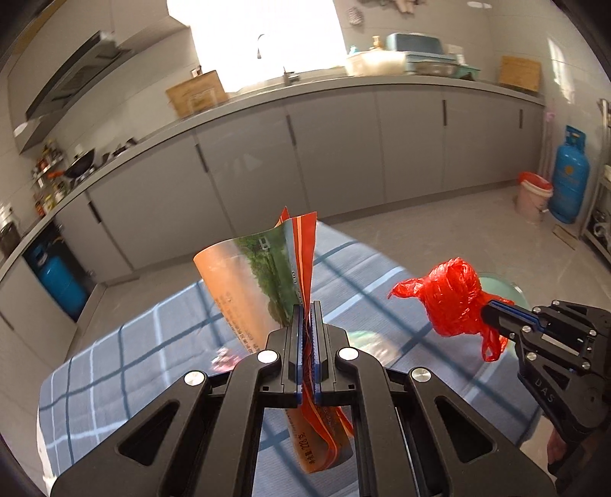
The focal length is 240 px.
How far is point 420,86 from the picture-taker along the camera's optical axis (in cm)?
84.3

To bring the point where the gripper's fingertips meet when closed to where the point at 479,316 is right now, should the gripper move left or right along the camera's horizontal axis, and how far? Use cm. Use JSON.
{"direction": "right", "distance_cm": 14.1}

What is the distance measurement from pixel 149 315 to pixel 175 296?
0.068 m

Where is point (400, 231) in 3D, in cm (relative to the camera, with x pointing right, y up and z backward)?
(52.2, 10.7, -118.0)

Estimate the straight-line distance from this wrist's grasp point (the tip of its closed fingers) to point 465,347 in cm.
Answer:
23.6

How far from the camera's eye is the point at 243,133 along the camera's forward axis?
93.8cm

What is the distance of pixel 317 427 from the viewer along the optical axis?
10.2 cm

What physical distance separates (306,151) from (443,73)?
94.7 cm

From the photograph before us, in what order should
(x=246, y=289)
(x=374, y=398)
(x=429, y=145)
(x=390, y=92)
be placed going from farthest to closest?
(x=429, y=145) → (x=390, y=92) → (x=246, y=289) → (x=374, y=398)

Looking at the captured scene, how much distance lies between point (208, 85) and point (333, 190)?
3.293 feet

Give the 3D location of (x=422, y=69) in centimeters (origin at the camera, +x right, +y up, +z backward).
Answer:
(63.7, 96.0, -84.9)

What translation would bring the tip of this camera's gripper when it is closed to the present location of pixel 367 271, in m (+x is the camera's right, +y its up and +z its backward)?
(0.103, 0.003, -0.231)

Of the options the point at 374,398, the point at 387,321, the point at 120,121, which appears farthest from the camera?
the point at 120,121

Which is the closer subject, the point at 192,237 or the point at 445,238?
the point at 445,238

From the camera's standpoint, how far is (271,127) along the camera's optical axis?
3.079 feet

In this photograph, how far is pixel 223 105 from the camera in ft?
2.746

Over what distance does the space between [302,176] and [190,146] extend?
0.560m

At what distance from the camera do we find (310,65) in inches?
46.42

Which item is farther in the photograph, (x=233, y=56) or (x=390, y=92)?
(x=233, y=56)

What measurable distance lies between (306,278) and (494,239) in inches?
52.41

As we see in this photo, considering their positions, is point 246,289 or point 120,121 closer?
point 246,289

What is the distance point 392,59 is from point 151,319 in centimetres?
132.3

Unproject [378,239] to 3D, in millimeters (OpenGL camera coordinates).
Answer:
(388, 62, -1172)

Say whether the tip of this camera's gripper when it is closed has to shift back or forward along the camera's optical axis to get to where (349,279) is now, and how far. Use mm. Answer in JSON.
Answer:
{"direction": "forward", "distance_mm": 227}

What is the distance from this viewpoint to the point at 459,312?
0.143m

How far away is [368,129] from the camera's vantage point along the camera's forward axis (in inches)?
38.71

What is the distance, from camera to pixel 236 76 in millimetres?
1162
